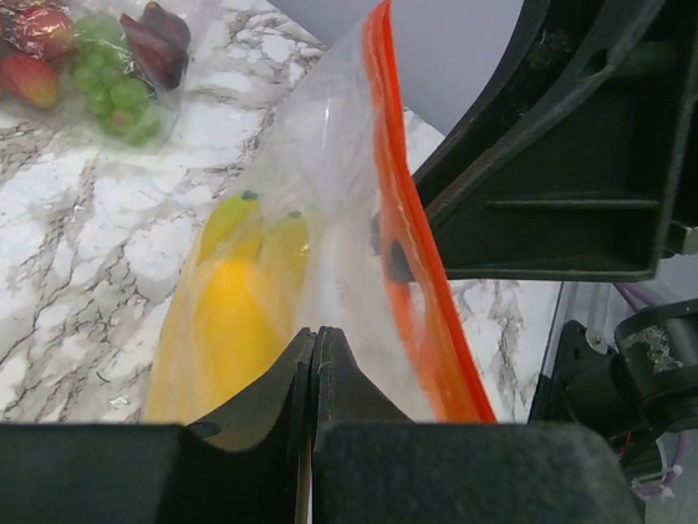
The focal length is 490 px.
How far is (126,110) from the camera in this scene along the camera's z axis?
0.385 metres

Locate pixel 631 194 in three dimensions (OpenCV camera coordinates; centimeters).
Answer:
(8.5, -2.0, 14.8)

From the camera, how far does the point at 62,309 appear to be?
31.2 centimetres

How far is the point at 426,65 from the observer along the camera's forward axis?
62.8 centimetres

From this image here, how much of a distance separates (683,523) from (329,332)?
48.0cm

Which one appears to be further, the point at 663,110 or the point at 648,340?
the point at 648,340

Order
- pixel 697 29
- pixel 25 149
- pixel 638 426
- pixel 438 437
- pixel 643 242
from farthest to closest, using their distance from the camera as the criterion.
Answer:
pixel 638 426 > pixel 25 149 > pixel 643 242 > pixel 697 29 > pixel 438 437

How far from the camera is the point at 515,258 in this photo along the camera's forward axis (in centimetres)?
15.7

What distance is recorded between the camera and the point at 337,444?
3.3cm

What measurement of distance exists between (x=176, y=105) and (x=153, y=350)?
227mm

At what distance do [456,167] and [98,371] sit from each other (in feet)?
0.831

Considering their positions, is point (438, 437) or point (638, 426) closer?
point (438, 437)

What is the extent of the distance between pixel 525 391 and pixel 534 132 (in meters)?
0.363

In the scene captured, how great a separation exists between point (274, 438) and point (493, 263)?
0.355 feet

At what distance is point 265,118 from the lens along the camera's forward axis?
503mm

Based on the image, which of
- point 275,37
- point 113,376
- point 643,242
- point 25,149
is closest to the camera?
point 643,242

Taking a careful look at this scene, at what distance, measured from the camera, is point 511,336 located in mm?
482

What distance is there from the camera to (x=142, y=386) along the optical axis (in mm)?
307

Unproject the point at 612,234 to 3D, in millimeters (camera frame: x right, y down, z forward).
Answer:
(85, -9, 158)

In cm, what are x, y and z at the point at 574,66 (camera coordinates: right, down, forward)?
(6.4, -5.6, 14.1)

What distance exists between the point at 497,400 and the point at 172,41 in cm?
41.6

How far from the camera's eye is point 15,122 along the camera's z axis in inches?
14.79

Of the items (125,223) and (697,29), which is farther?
(125,223)
